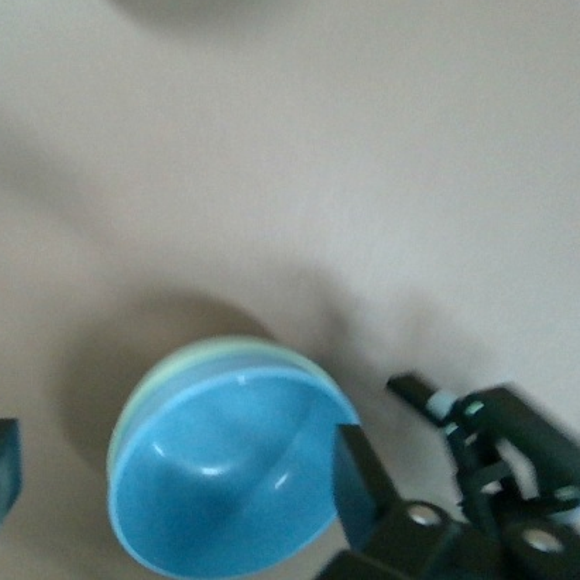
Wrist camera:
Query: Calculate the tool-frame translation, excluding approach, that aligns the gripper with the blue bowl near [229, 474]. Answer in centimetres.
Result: right: 2.0 cm; down: 8.8 cm
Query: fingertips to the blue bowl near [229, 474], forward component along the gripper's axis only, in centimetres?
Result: 15.5 cm
